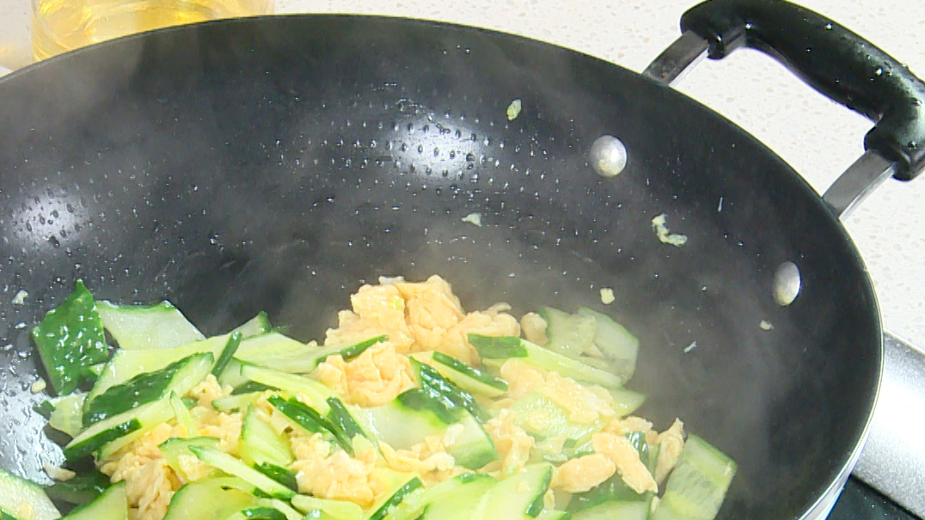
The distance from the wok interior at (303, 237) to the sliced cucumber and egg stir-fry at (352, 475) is 11.5 cm.
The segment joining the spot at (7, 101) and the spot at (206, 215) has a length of 8.4 cm.
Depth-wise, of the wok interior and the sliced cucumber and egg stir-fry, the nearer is the sliced cucumber and egg stir-fry.
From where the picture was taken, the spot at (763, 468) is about 54.5 cm away.
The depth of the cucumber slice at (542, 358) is 59.9 cm.
